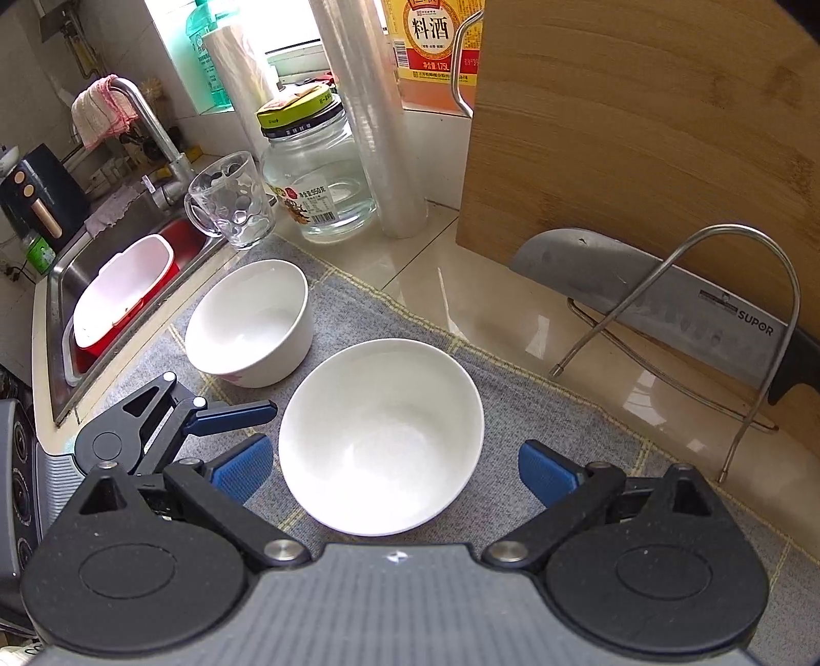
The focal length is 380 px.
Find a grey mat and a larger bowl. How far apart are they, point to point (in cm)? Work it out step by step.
Grey mat: pixel (538, 405), depth: about 23.1 cm
Larger bowl: pixel (382, 436), depth: about 24.0 cm
Offset in the image plane: about 10.2 cm
Depth offset = 24.0 - 23.1 = 0.9 cm
Distance = sqrt(offset in the image plane^2 + depth offset^2) = sqrt(10.2^2 + 0.9^2) = 10.2 cm
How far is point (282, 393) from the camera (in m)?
0.277
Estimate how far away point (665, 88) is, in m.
0.113
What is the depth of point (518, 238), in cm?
21.7
